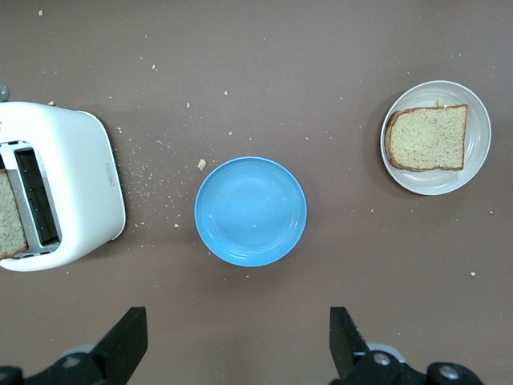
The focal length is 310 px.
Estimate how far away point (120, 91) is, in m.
0.54
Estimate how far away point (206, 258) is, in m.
0.58
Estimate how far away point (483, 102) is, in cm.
55.6
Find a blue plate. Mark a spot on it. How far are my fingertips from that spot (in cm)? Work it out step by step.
Where the fingertips would meet: pixel (239, 313), depth ≈ 16.4 cm
Blue plate: pixel (249, 211), depth ≈ 56.8 cm
Ahead = object depth − fingertip depth = 56.8 − 16.4 = 40.4 cm
Right of the fingertips ≈ -0.7 cm
Down from the fingertips ≈ -3.5 cm
Distance = √(ahead² + right² + down²) = √(40.4² + (-0.7)² + (-3.5)²) = 40.6 cm
